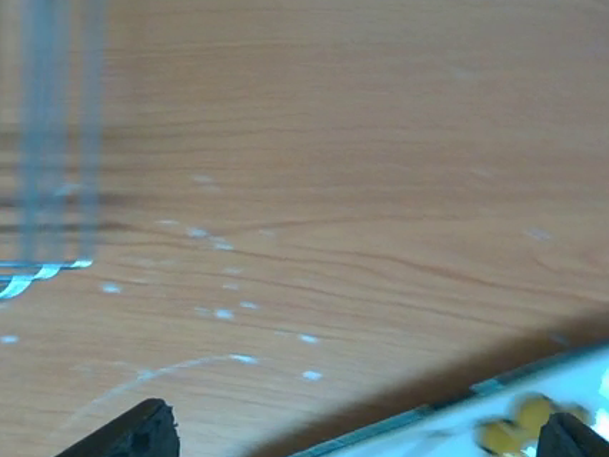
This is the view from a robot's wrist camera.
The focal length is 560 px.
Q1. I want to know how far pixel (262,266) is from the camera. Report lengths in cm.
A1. about 27.9 cm

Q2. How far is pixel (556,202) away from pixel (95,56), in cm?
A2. about 24.6 cm

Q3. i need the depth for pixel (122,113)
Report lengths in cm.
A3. about 30.2 cm

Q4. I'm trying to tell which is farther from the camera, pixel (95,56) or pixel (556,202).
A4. pixel (95,56)

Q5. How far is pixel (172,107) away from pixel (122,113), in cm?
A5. about 2.8 cm

